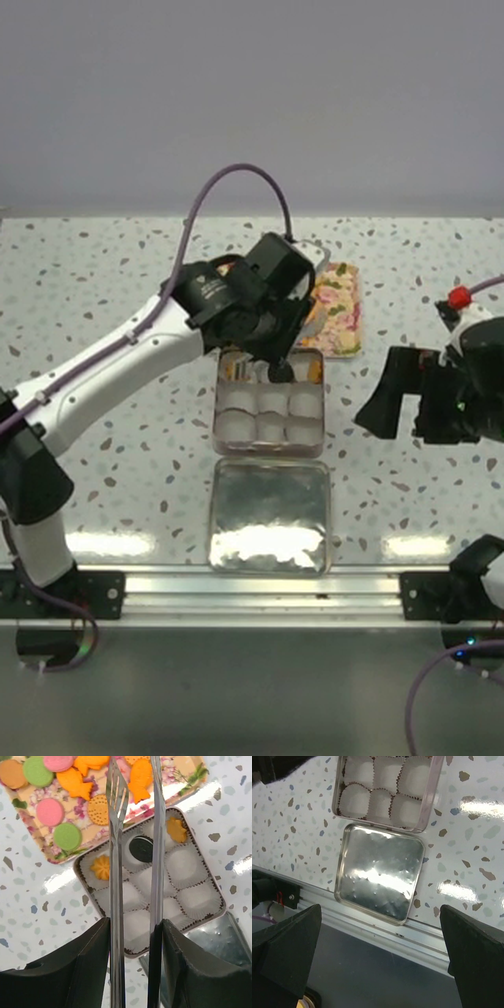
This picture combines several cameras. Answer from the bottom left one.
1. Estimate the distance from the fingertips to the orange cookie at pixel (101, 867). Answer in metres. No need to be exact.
The straight-line distance between the gripper tips and the orange cookie at pixel (101, 867) is 0.21 m.
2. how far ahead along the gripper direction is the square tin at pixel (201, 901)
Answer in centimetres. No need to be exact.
The approach depth from the fingertips to the square tin at pixel (201, 901) is about 14 cm.
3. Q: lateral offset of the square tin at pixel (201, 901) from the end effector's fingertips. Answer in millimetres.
Seen from the wrist camera, the square tin at pixel (201, 901) is offset from the fingertips by 102 mm right.
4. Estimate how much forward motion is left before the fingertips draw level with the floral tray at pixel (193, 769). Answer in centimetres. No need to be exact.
Projected onto the approach axis, the distance from the fingertips to the floral tray at pixel (193, 769) comes to 28 cm.
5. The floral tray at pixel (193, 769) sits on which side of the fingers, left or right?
To grasp the floral tray at pixel (193, 769), the jaws have to slide right.
